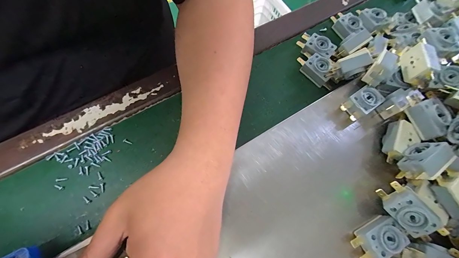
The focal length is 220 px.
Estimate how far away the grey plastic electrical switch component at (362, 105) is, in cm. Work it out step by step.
Edges: (349, 118), (380, 93)
Real size ≈ 4.5 cm
Size in pixels = √((380 − 349)² + (118 − 93)²) = 40 px
Depth = focal length × real size ÷ size in pixels = 220 × 4.5 ÷ 40 = 24.8 cm
